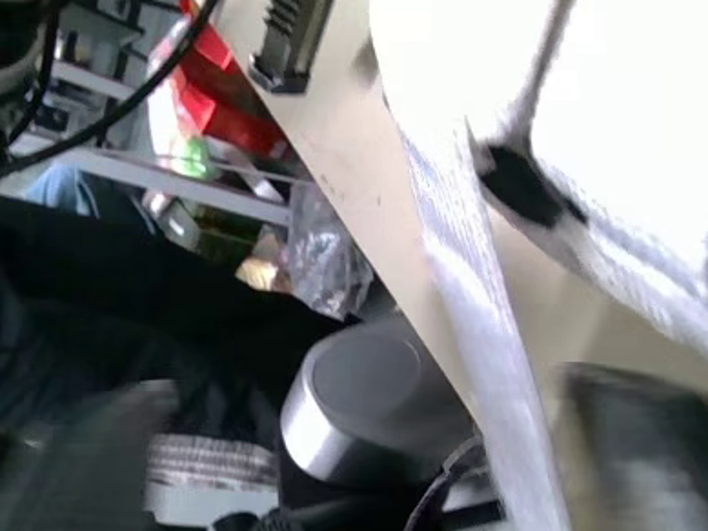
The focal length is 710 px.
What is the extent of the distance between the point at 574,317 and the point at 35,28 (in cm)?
21.8

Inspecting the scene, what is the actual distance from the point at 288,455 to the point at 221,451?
16.47 inches

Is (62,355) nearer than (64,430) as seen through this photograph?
No

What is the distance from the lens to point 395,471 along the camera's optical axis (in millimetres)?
338

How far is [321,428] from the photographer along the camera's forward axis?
1.120 ft

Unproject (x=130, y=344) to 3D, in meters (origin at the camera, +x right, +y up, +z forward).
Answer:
(-0.235, -0.083, 0.727)

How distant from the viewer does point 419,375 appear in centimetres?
35.1

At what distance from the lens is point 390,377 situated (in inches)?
13.87

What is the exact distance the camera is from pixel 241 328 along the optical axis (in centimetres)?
84.8

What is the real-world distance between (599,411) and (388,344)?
280 millimetres

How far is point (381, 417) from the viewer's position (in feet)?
1.107

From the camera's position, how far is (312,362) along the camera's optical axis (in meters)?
0.367

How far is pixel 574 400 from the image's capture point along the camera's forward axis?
0.099 meters

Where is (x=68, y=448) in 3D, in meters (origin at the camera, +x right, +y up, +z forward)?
(-0.033, -0.021, 0.078)

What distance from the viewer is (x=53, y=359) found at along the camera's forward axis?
674 millimetres

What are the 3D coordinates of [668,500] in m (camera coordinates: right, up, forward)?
(0.034, -0.025, 0.076)

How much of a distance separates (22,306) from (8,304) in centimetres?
1.4

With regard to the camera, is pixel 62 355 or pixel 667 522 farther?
pixel 62 355

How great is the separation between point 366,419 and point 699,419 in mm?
267

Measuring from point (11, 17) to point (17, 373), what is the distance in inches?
19.63
